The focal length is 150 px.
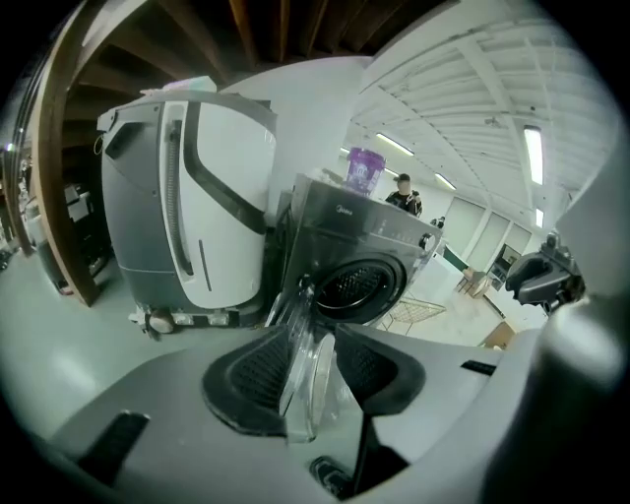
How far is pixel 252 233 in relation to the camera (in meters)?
0.54

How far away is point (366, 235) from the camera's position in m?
0.42

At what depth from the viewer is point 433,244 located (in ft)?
1.57

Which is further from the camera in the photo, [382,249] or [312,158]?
[312,158]

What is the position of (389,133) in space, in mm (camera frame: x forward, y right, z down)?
(2747, 1910, -2899)

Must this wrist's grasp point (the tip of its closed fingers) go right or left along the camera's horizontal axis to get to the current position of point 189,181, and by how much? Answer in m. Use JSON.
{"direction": "left", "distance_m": 0.357}

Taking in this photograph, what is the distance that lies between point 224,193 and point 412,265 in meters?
0.72

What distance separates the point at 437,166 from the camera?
3088 mm

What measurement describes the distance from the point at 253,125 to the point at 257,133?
2.8 centimetres

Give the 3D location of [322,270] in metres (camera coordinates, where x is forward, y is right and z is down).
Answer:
(0.472, 0.040, 0.054)

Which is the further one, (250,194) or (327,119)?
(327,119)

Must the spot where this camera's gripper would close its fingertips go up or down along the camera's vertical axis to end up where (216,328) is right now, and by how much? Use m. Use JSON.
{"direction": "down", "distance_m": 0.372}

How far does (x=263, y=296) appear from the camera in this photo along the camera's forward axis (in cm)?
78.1

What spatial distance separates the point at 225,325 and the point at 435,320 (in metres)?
2.58

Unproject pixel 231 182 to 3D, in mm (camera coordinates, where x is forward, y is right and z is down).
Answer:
(408, -244, -222)

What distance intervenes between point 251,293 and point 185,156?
62.4cm

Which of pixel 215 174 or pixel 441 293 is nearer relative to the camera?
pixel 215 174

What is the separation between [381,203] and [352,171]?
253mm

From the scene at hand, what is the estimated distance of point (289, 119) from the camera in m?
1.20

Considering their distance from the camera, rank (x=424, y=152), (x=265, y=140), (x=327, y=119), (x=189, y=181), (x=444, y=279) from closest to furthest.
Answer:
1. (x=189, y=181)
2. (x=265, y=140)
3. (x=327, y=119)
4. (x=444, y=279)
5. (x=424, y=152)

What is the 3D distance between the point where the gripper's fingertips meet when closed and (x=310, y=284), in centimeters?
38.1

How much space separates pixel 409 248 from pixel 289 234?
0.42 metres

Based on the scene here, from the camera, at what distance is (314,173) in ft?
2.03

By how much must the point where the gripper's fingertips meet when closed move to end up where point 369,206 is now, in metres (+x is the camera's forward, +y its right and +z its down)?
(0.267, 0.154, -0.182)

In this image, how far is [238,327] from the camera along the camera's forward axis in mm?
737

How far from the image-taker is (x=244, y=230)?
1.664 feet

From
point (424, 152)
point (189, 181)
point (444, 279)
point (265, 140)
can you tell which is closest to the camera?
point (189, 181)
